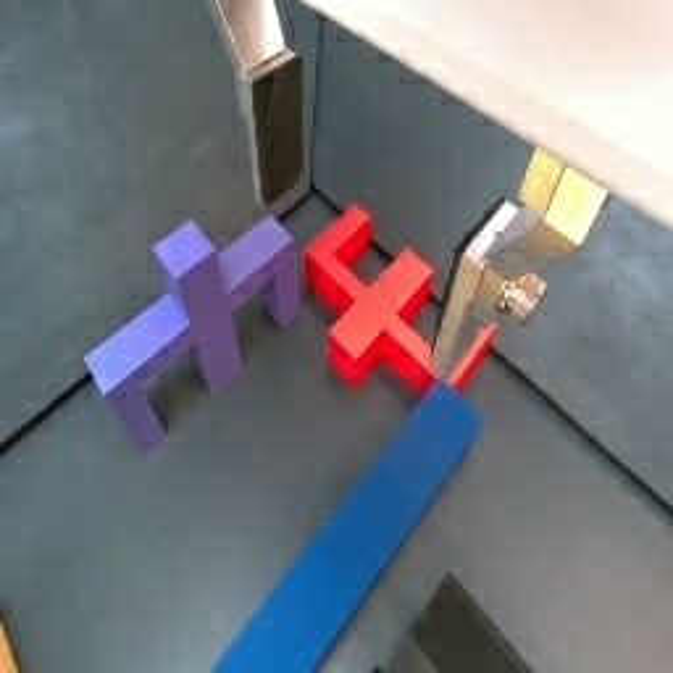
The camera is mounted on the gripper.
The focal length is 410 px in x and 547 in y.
What's the straight distance from the purple block seen at 195,316 over to the surface at 421,287? A rough figure will do.
Roughly 19 cm

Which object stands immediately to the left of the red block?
A purple block stands immediately to the left of the red block.

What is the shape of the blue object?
The blue object is a long, straight rectangular bar.

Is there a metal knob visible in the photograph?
Yes, there is.

Which has the lower depth value, the surface at 437,637 or the purple block seen at 195,316?
The surface at 437,637

